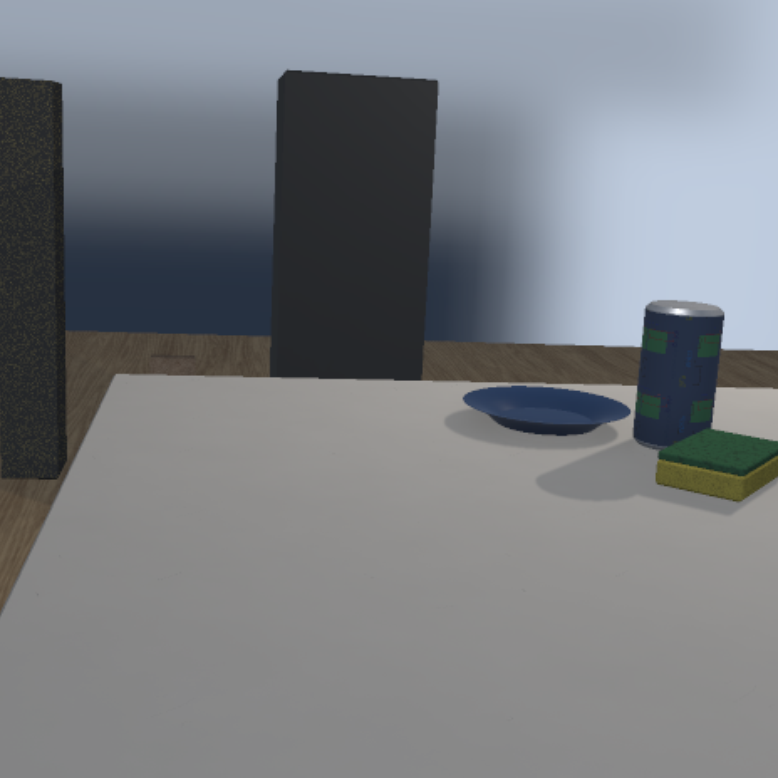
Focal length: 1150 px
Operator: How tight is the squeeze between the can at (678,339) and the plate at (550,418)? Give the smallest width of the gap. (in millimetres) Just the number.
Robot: 8
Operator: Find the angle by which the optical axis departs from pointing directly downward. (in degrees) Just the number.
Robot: 78
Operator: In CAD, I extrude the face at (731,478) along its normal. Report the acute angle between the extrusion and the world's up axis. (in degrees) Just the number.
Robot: 89
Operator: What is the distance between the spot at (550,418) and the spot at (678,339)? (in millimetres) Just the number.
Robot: 156
